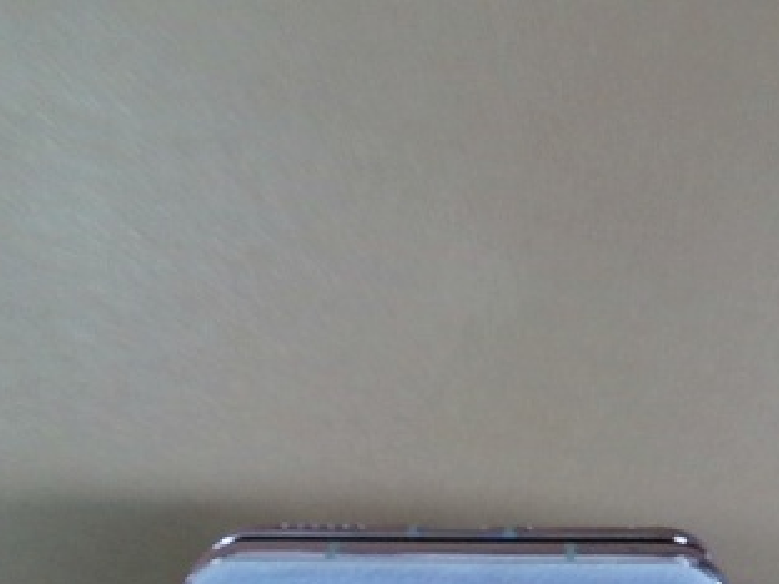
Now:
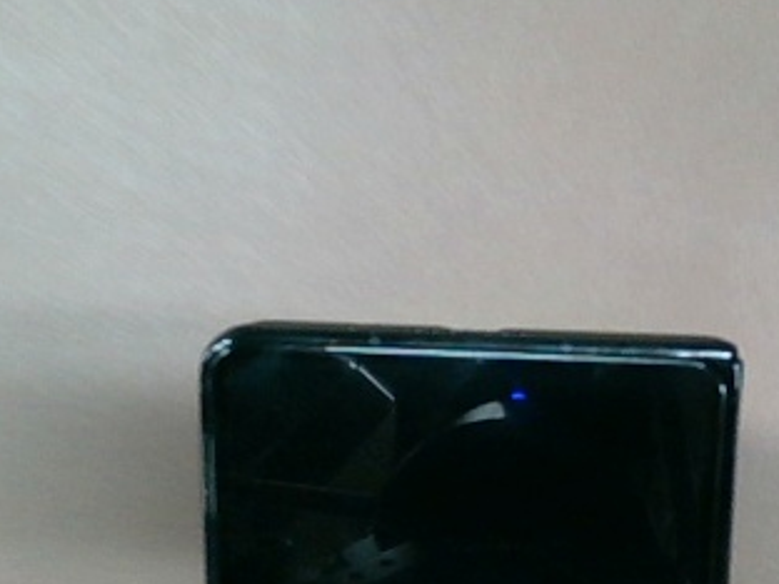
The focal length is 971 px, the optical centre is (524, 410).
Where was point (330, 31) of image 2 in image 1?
[160, 129]
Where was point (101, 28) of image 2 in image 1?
out of view
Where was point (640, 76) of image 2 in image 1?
[461, 162]
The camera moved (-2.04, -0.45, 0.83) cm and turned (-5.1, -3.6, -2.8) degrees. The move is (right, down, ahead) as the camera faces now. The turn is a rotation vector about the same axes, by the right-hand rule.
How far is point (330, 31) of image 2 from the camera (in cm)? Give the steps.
Match in image 1: (160, 129)
Lens distortion: small
Without the rotation = (160, 129) rotated by (5.1, 3.6, 2.8) degrees = (234, 23)
Parallax in x = 234 - 330 = -96 px
Pixels from centre = 234 - 524 = -290 px
Depth = (focal length * move right - pixels from centre * move ahead) / parallax = (971 * (-2.04) - (-290) * 0.83) / (-96) = (-1980.84 - (-240.7)) / (-96) = -1740.14 / (-96) = 18.1 cm
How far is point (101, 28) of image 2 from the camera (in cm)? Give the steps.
Match in image 1: out of view, so can't triangulate
Depth ≈ 17.1 cm
